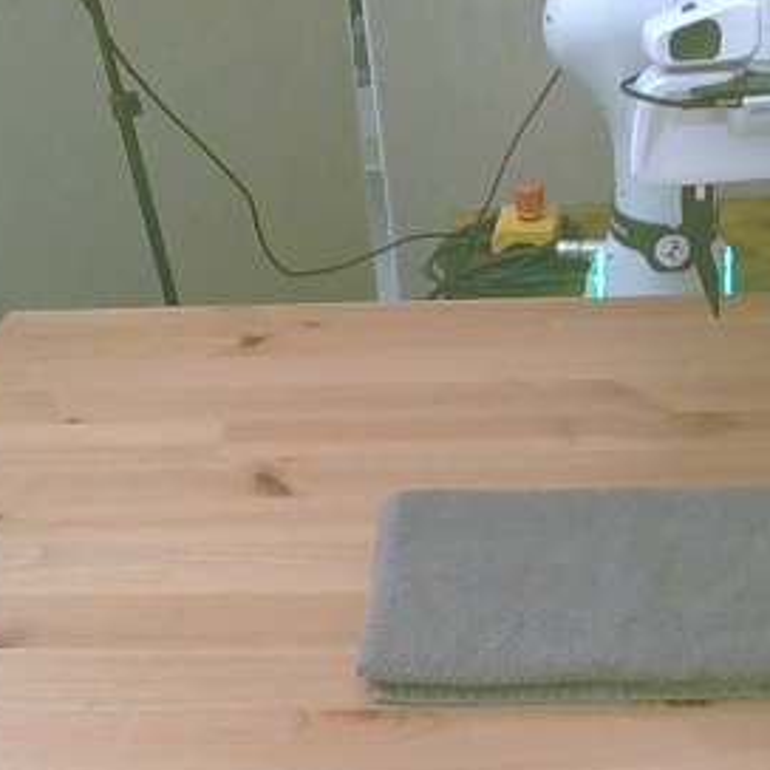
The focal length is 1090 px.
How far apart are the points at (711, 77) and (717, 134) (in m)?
0.040
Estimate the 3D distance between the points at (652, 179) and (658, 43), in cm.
8.9
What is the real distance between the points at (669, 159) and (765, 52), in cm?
9.1
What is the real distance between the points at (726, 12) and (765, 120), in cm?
7.5
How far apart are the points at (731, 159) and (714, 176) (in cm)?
1.5
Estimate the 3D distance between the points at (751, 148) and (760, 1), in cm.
9.6
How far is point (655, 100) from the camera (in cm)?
68.8
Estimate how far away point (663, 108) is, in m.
0.695
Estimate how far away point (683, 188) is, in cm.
72.7
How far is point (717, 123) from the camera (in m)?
0.700
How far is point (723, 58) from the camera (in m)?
0.665
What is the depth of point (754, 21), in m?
0.650
